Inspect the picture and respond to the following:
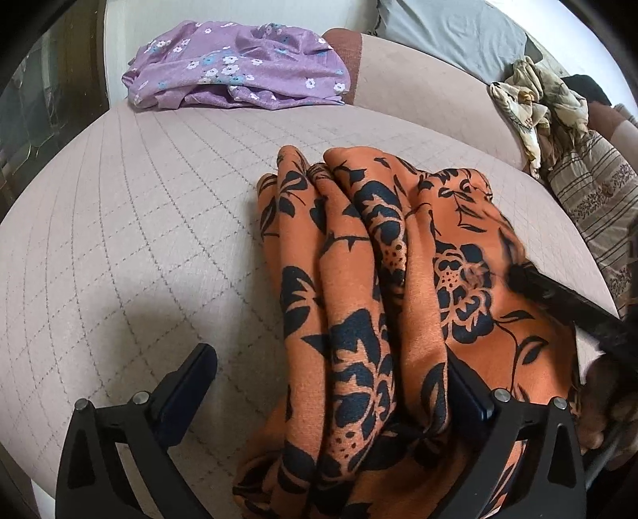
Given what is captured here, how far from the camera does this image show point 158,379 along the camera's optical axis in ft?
0.314

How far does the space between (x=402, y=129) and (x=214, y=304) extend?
0.464 meters

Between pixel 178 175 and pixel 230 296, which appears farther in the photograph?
pixel 178 175

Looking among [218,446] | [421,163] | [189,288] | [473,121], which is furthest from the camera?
[473,121]

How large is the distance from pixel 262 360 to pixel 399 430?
7.5 centimetres

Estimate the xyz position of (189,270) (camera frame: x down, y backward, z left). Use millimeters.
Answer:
(-2, -138, 80)

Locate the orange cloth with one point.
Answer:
(379, 319)

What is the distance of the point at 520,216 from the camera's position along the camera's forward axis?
0.305 metres

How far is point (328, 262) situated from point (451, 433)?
0.258 feet

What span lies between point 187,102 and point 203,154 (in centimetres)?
21.6

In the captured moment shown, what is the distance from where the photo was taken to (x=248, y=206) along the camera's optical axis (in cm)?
18.1

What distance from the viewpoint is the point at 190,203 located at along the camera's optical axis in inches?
6.84

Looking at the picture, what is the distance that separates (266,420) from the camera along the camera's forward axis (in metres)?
0.098

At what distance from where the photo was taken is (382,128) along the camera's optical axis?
1.223 ft

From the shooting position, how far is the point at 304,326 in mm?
75

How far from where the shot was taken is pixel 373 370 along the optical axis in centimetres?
6.8

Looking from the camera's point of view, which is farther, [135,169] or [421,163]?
[421,163]

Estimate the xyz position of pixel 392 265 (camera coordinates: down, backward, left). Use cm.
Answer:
(-0.3, -9.0, -2.8)
